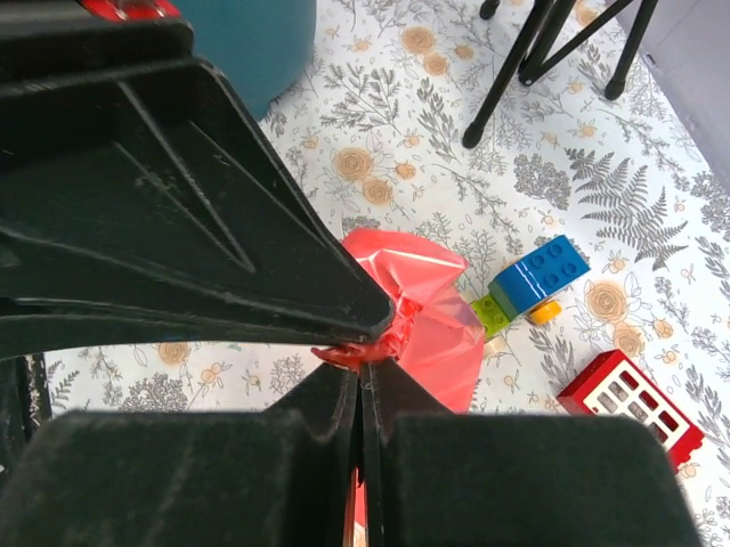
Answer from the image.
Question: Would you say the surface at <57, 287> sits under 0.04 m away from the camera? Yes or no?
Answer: No

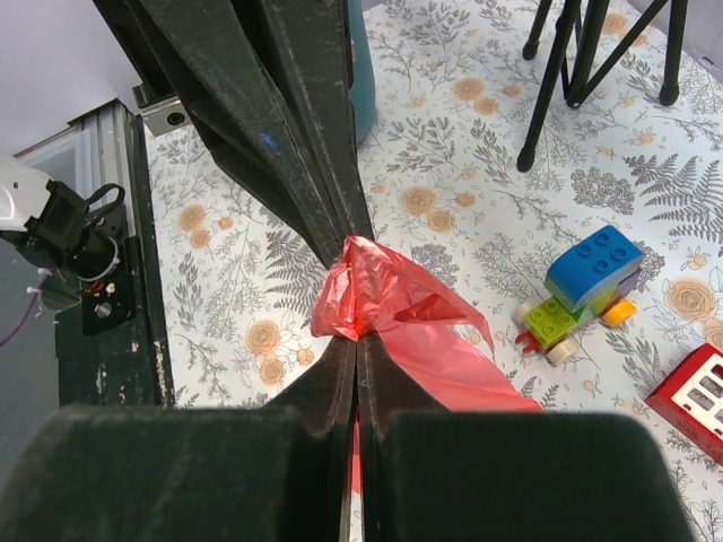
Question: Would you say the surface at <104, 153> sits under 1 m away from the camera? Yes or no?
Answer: Yes

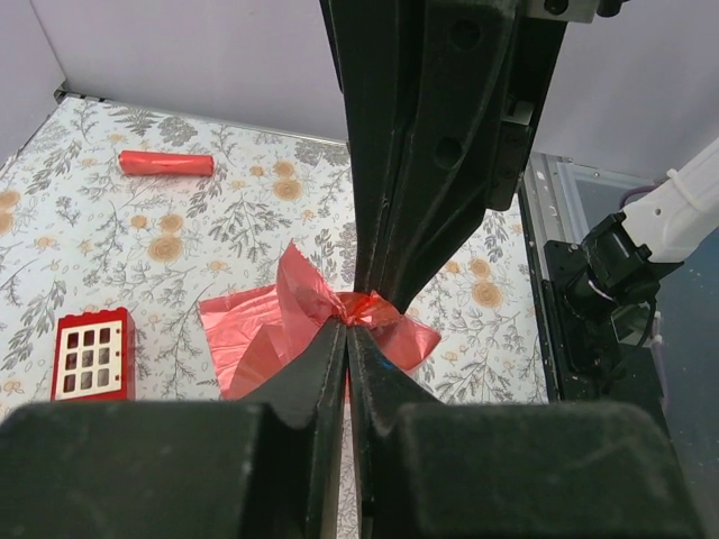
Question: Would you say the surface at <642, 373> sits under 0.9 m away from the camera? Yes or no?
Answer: Yes

